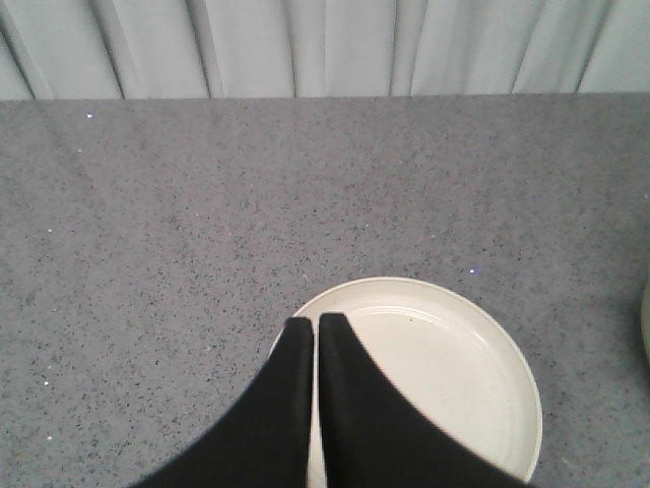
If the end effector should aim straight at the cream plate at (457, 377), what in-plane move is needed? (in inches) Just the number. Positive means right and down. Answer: [4.4, 7.0]
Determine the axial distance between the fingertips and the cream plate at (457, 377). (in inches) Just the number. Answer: 8.3
